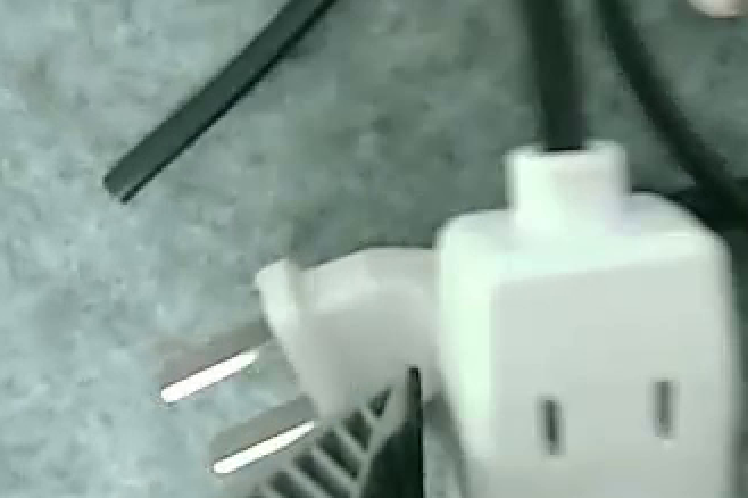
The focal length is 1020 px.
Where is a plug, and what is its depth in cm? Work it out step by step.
Pixel: (589, 344)
Endpoints: (454, 419), (737, 396)
Apparent size = √((737 − 454)² + (419 − 396)²) = 284 px
Physical size ≈ 2.9 cm
Depth = focal length × physical size ÷ apparent size = 1020 × 2.9 ÷ 284 = 10.4 cm
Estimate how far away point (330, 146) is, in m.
0.128
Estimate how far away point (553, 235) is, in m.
0.101
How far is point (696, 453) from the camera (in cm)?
10.6
